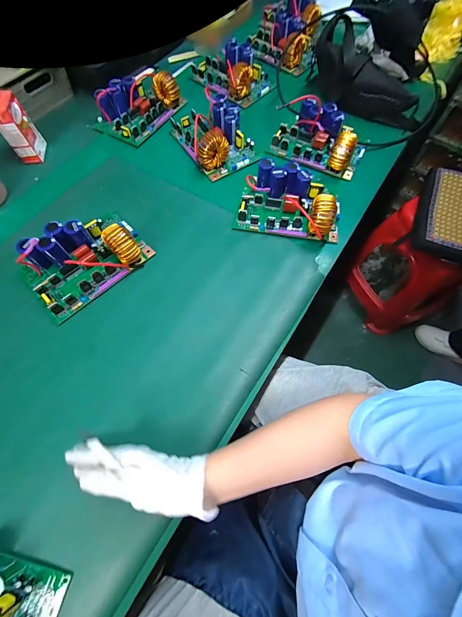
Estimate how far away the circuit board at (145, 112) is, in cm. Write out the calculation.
Endpoints: (101, 132), (169, 73)
Actual size ≈ 20.8 cm
Size in pixels = √((169 − 101)² + (132 − 73)²) = 90 px
Focal length ≈ 270 px
Depth = focal length × actual size / size in pixels = 270 × 20.8 / 90 = 62.4 cm
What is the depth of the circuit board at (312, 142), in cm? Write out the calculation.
Endpoints: (280, 123), (359, 161)
Actual size ≈ 18.6 cm
Size in pixels = √((359 − 280)² + (161 − 123)²) = 88 px
Depth = focal length × actual size / size in pixels = 270 × 18.6 / 88 = 57.1 cm
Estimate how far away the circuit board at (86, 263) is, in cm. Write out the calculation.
Endpoints: (31, 290), (125, 222)
Actual size ≈ 19.6 cm
Size in pixels = √((125 − 31)² + (290 − 222)²) = 116 px
Depth = focal length × actual size / size in pixels = 270 × 19.6 / 116 = 45.6 cm
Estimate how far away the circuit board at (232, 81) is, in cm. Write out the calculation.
Endpoints: (192, 78), (250, 42)
Actual size ≈ 17.2 cm
Size in pixels = √((250 − 192)² + (78 − 42)²) = 68 px
Depth = focal length × actual size / size in pixels = 270 × 17.2 / 68 = 68.3 cm
